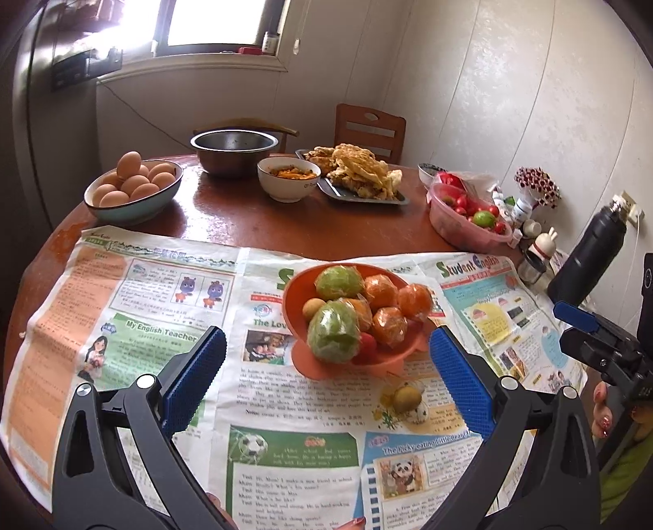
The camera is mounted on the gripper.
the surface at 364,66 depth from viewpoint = 107.4 centimeters
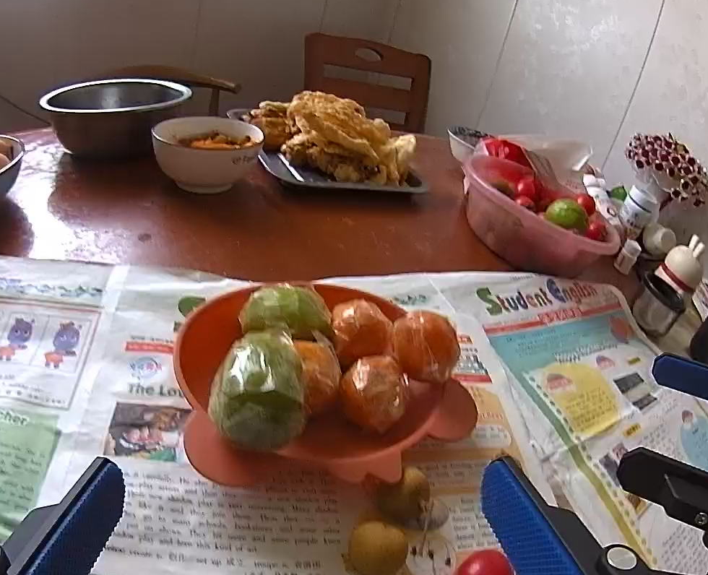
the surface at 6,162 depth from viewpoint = 31.4 centimeters
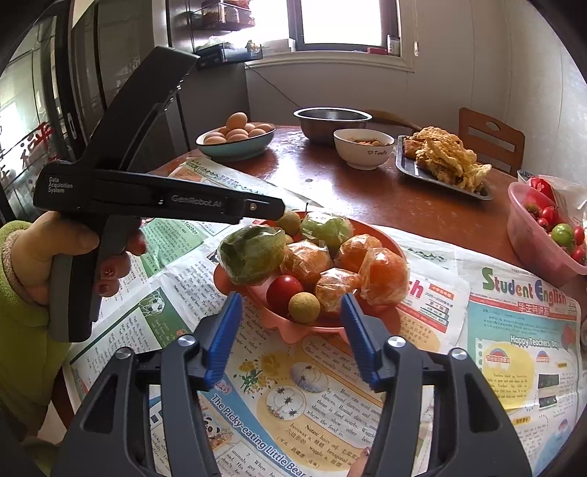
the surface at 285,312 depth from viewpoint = 16.7 centimeters
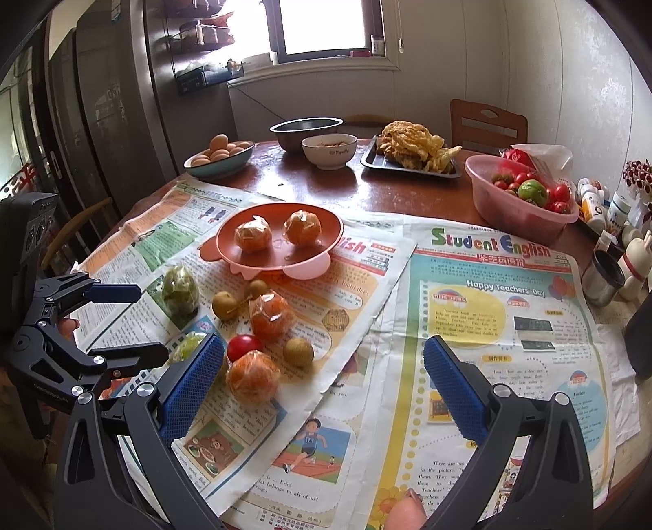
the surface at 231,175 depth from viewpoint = 53.7 centimeters
